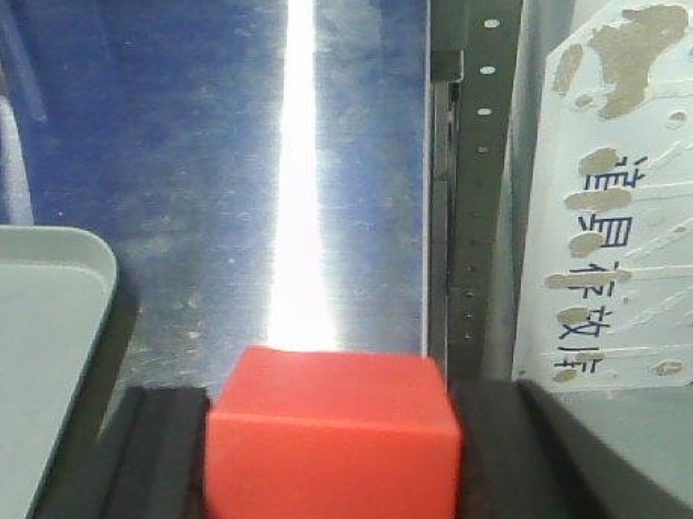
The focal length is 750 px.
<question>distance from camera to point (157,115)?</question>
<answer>approximately 410 millimeters</answer>
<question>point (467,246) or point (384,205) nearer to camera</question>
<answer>point (384,205)</answer>
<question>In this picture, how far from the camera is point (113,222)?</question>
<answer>approximately 360 millimeters</answer>
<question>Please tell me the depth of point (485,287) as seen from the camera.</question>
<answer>approximately 958 millimeters</answer>
